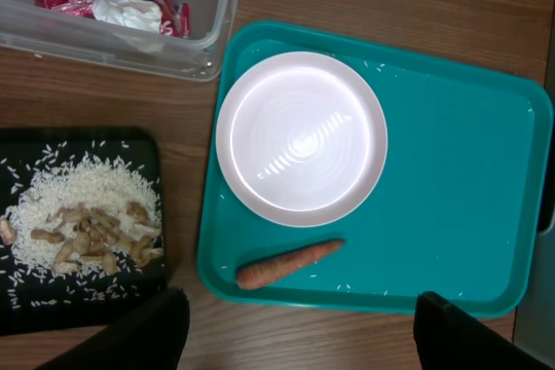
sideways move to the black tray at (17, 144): left: 27.8 centimeters
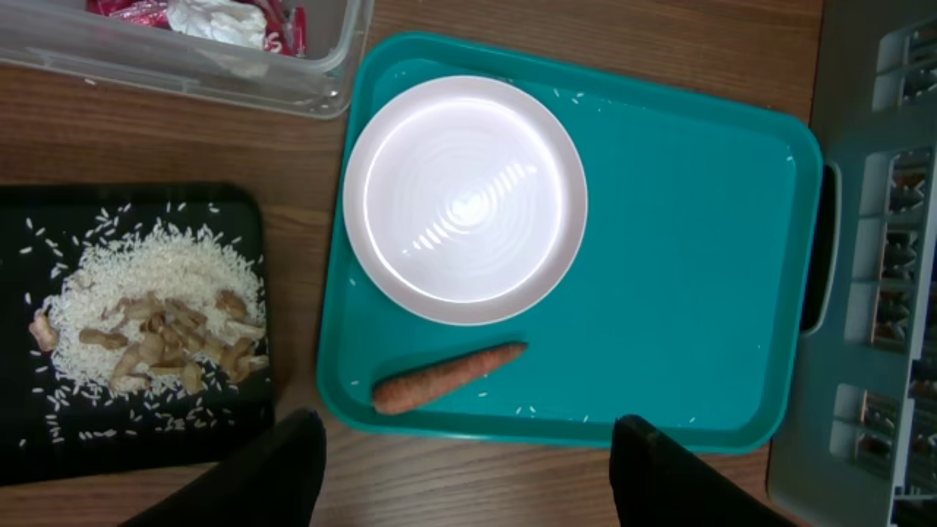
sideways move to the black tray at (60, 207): left: 27.9 centimeters
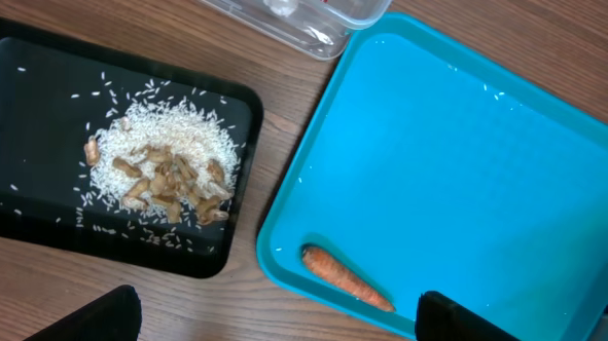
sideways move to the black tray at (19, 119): left: 25.2 centimeters
